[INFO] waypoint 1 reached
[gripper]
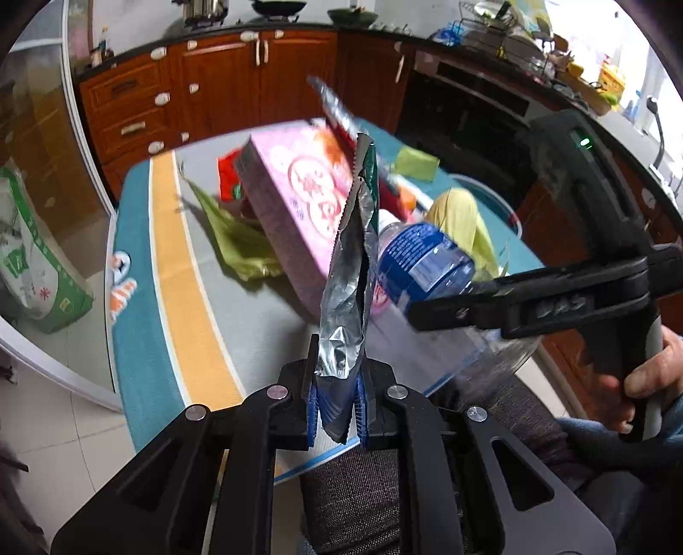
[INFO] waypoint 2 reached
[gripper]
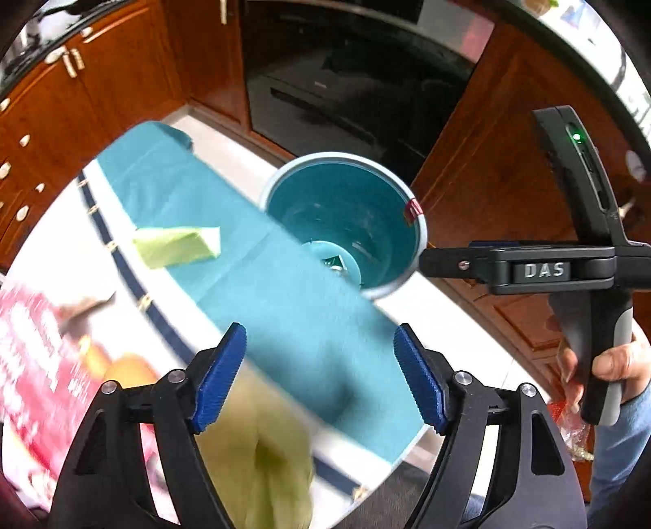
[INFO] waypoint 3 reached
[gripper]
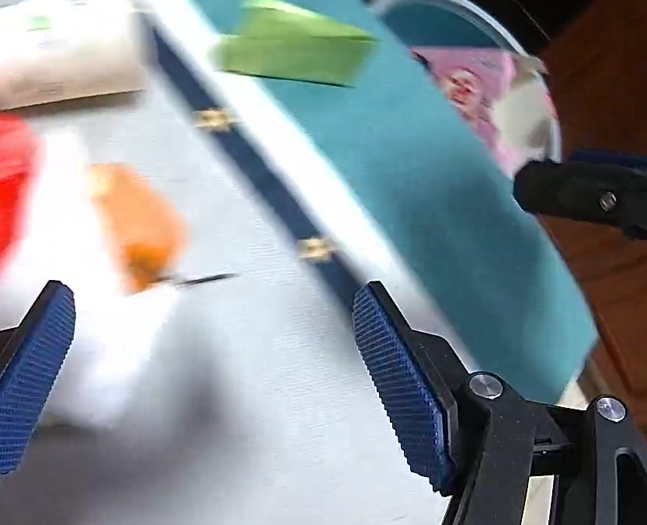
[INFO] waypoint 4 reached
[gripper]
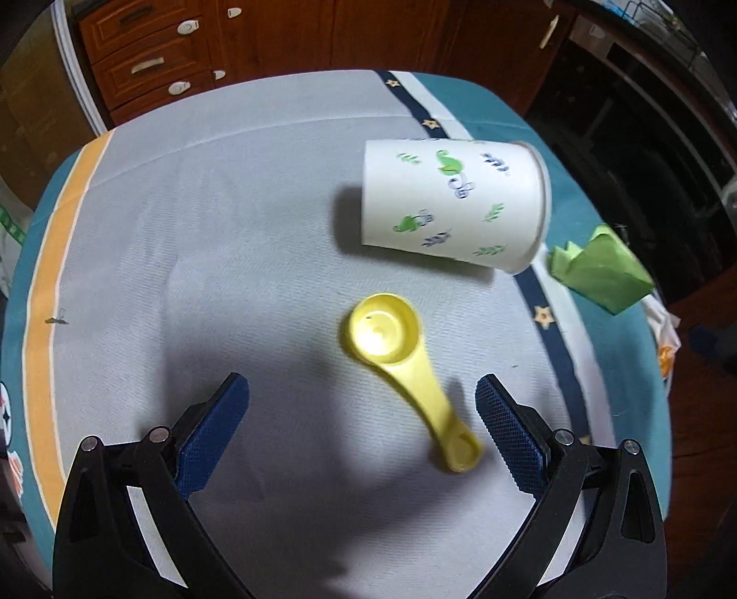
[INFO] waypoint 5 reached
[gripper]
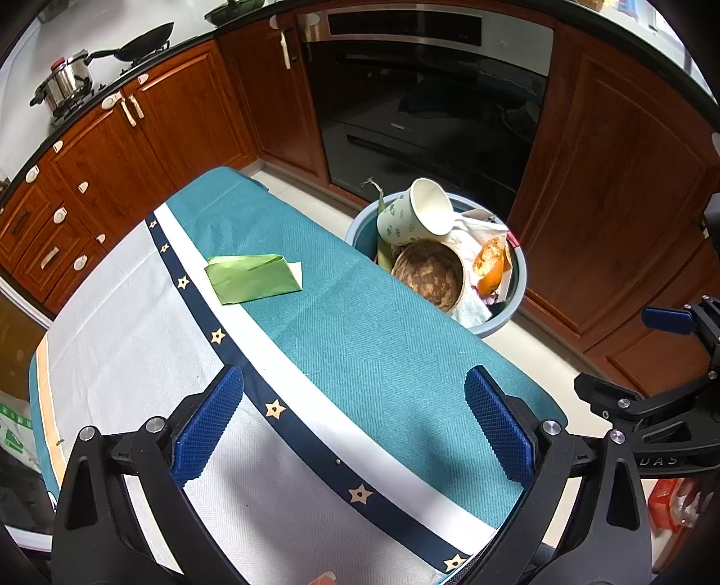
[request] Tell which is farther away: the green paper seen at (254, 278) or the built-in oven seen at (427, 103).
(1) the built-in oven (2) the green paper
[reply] 1
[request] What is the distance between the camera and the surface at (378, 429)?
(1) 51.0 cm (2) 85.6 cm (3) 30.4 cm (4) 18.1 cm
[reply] 4
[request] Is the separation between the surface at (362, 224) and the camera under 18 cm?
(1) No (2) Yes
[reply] 1
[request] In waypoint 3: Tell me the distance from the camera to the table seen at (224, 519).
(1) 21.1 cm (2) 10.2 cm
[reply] 1
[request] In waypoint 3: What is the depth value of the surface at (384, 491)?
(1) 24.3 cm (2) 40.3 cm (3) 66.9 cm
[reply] 1
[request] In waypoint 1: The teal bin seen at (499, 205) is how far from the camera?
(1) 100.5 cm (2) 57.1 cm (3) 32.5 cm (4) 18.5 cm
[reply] 2
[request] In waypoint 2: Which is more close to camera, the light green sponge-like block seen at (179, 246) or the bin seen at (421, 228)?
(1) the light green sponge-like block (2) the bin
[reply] 1
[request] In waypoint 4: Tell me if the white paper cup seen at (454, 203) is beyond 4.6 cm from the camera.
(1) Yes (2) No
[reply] 1
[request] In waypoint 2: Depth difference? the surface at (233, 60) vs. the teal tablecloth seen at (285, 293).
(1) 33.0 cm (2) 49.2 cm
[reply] 1
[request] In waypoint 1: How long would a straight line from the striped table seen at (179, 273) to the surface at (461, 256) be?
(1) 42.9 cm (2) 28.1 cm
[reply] 2
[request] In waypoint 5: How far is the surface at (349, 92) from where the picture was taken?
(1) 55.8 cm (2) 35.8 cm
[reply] 1
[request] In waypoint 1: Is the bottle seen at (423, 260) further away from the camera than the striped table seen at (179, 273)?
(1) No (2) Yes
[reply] 1
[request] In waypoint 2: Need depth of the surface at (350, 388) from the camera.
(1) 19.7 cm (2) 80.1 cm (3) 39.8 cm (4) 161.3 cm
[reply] 1
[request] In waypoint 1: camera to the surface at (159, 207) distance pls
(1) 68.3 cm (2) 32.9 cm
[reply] 2
